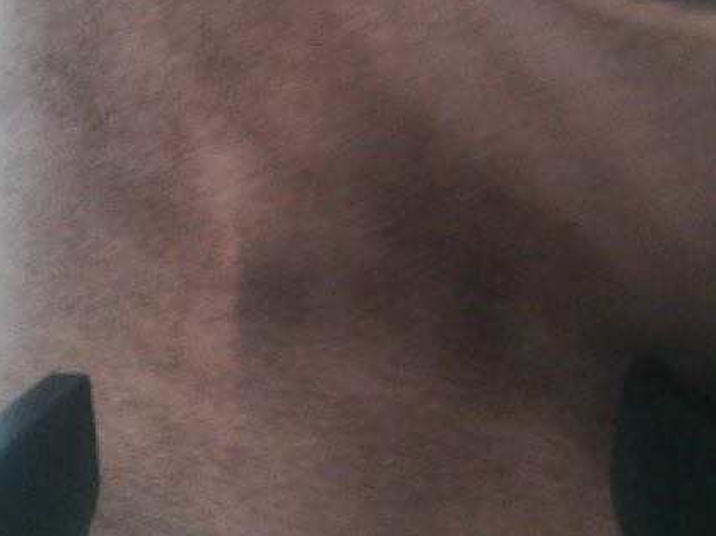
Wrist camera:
Q: Are my fingertips within 8 centimetres of the cloth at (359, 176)? Return a boolean.
A: true
